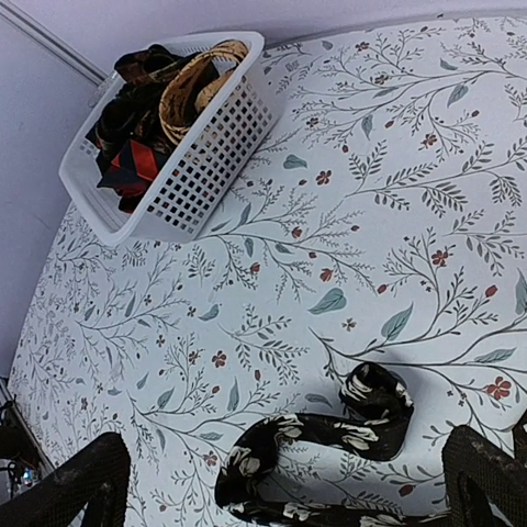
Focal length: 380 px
**Question:** How much left-right adjustment before the fingers are lined up with the basket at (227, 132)? Report lengths in inches.
**Answer:** left 2.1

**Question:** How far off is the basket from whoever took this picture? Report lengths in inches. Leave out the unit.
**Answer:** 14.3

